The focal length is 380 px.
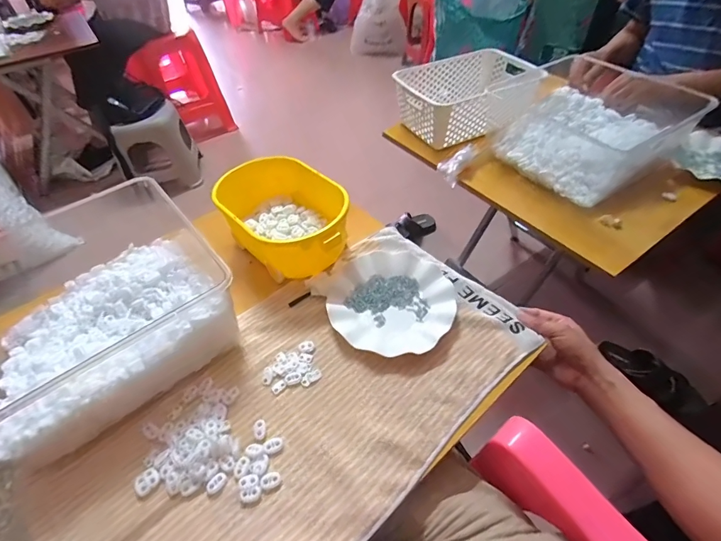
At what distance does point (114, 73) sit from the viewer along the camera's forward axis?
5.649ft

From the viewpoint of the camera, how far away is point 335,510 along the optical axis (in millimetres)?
396

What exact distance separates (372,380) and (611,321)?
1272 mm

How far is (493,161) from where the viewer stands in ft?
2.572

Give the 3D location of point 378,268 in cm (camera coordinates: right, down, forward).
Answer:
(2.8, -0.2, 60.2)

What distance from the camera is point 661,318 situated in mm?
1357

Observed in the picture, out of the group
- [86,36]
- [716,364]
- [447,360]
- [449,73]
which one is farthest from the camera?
[86,36]

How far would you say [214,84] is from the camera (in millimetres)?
1847

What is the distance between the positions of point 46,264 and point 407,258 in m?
1.492

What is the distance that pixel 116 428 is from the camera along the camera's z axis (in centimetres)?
45.4

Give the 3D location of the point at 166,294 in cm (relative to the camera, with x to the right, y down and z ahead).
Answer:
(-27.2, 3.4, 53.0)

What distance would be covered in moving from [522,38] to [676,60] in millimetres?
649

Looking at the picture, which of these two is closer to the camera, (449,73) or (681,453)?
(681,453)

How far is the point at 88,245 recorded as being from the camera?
1507 millimetres

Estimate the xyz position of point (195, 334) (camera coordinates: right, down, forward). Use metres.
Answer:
(-0.195, 0.076, 0.446)

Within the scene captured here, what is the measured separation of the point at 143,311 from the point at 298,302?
0.705ft

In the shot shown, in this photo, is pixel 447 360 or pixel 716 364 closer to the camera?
pixel 447 360

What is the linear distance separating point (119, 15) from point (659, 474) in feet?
7.031

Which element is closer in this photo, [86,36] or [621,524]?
[621,524]

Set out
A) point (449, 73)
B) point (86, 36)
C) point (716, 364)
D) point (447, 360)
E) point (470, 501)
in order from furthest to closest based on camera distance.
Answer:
point (86, 36) → point (716, 364) → point (449, 73) → point (447, 360) → point (470, 501)

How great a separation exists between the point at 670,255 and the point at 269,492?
60.71 inches

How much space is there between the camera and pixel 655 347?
1.370 m

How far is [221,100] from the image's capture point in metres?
1.888
